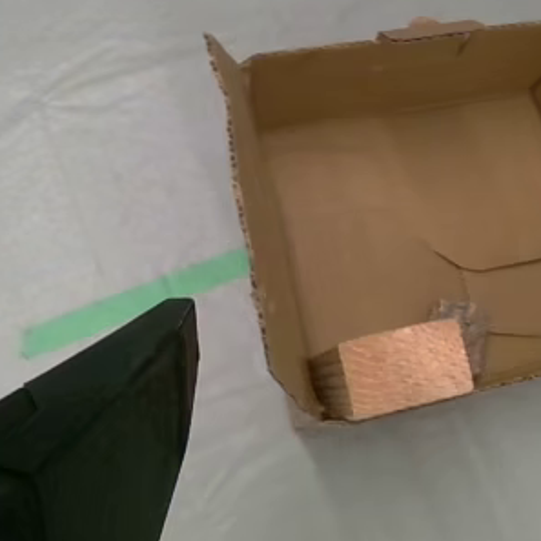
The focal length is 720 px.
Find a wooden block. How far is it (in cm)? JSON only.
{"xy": [407, 368], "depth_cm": 33.8}
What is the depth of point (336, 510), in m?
0.433
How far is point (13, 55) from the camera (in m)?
0.498
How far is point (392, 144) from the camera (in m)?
0.506
